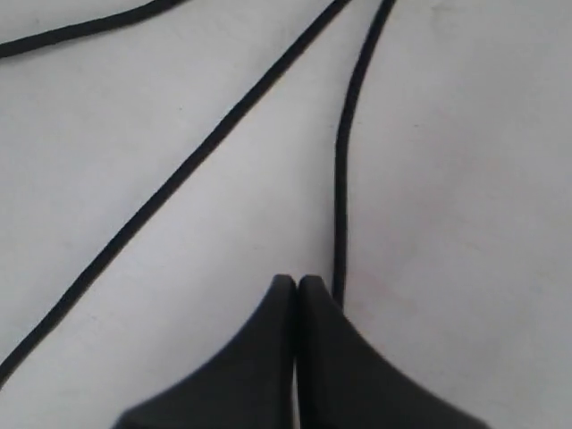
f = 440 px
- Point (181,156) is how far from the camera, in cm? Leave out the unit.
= 23
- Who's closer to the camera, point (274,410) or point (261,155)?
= point (274,410)
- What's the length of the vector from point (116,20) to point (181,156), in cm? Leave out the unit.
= 8
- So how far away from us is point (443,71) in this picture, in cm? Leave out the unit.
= 25
